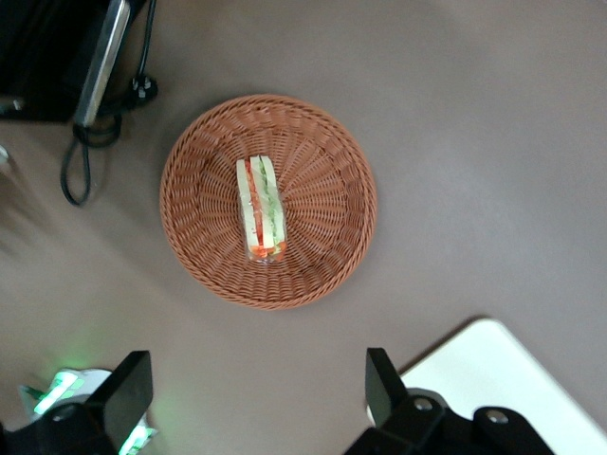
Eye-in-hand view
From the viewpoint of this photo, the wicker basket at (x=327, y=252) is 0.547m away.
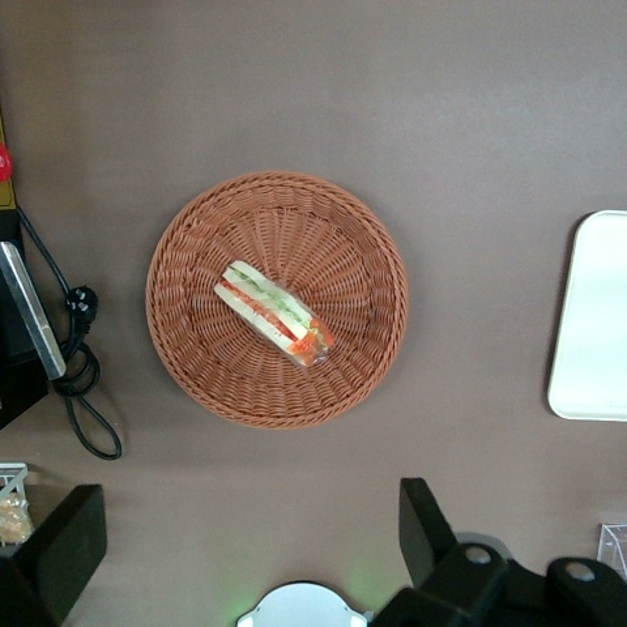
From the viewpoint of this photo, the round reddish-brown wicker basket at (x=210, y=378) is 0.609m away.
